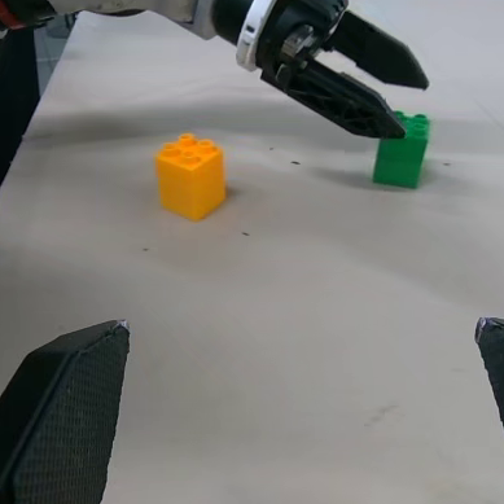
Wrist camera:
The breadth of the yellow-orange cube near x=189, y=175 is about 4.1 centimeters.
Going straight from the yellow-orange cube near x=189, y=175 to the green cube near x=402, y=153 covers 14.0 centimeters.
